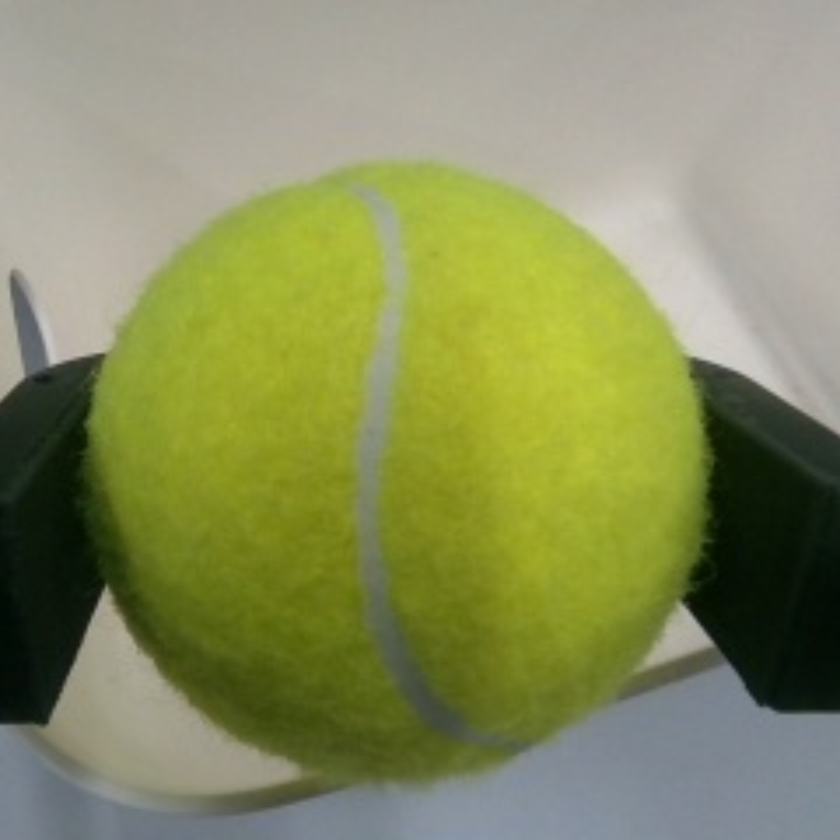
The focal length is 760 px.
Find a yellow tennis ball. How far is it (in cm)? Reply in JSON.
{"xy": [397, 463], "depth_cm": 6.6}
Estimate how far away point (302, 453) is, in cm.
6.7
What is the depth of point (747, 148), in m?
0.273
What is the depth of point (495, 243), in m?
0.073
